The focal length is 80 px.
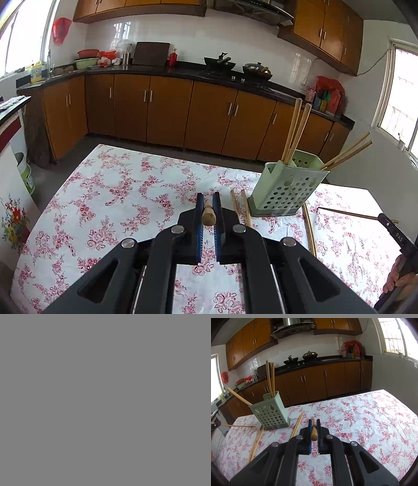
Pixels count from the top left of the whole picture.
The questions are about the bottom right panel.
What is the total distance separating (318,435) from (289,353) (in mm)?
1920

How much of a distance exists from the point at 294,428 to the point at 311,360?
4.678 feet

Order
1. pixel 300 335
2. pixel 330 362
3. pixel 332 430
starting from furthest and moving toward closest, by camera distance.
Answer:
pixel 300 335 → pixel 330 362 → pixel 332 430

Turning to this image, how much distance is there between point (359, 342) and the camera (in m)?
1.272

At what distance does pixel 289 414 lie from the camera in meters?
0.373

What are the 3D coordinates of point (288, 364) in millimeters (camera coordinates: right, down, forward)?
(-493, -734, 1354)

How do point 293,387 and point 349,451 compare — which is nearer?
point 349,451

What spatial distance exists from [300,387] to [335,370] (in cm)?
69.7

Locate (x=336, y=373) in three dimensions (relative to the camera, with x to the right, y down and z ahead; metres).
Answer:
(0.396, -0.517, 1.314)

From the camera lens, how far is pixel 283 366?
1622 mm

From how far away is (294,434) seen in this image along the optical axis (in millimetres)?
257

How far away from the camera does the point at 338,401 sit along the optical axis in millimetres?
403

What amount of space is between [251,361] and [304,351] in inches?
57.15

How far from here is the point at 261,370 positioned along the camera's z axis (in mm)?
1527

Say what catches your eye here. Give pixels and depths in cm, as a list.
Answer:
- desk (372, 421): 23.8 cm

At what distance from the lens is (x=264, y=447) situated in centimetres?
21.7

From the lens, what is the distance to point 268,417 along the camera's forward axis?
0.863ft

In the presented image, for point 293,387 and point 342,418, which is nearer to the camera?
point 342,418
